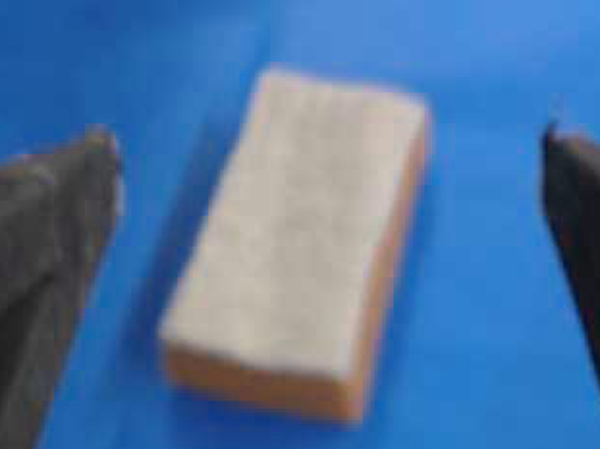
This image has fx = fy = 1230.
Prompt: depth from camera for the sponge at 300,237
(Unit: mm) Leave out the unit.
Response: 339

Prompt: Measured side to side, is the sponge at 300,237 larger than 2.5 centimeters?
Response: Yes

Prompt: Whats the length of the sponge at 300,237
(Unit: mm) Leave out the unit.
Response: 100

